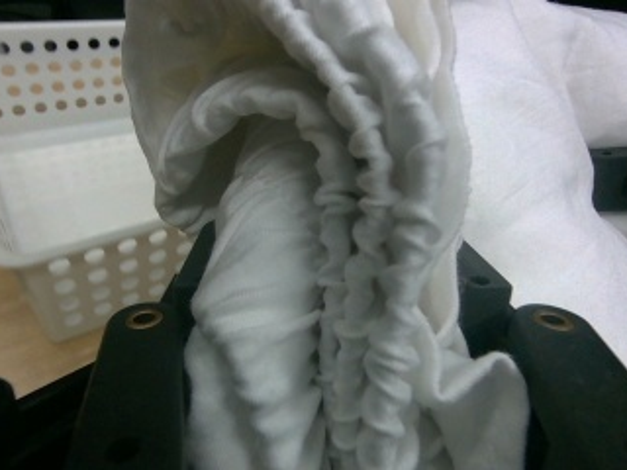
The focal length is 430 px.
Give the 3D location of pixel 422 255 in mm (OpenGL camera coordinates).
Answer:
(16, -3, -64)

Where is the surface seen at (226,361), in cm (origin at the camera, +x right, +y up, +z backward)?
(-1.5, -2.1, -7.0)

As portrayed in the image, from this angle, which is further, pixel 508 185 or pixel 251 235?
pixel 508 185

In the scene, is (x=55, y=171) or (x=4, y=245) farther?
(x=55, y=171)

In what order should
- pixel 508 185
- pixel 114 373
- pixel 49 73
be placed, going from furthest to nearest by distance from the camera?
1. pixel 49 73
2. pixel 508 185
3. pixel 114 373

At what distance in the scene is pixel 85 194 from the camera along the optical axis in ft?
0.957

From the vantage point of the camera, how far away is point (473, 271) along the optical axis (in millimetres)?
84

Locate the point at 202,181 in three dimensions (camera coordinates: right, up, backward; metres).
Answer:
(-0.028, 0.014, -0.107)

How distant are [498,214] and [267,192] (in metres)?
0.062

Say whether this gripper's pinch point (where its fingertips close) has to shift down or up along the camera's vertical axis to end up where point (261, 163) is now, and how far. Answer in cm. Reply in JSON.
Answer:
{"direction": "up", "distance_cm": 2.1}

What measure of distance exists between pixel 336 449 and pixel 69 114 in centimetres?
34.7

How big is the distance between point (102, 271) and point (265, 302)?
148mm

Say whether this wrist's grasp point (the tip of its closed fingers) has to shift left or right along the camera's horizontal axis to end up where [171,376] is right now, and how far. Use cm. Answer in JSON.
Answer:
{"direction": "left", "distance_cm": 2.3}

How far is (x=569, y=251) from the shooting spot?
0.117 metres

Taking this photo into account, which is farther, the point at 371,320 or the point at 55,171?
the point at 55,171

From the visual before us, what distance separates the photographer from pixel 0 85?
0.281 meters

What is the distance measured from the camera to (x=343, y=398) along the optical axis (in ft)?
0.230

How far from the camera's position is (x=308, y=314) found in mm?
74

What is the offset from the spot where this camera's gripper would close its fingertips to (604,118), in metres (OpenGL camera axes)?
(0.103, 0.049, -0.048)

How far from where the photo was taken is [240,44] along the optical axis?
82 mm

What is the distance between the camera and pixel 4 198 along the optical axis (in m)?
0.269

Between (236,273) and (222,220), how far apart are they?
0.53 inches

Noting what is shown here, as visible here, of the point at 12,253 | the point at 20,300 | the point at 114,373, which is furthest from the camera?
the point at 20,300

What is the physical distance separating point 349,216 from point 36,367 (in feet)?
0.701

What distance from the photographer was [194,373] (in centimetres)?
6.9

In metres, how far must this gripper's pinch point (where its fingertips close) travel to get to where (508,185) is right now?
0.052

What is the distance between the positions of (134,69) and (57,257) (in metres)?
0.109
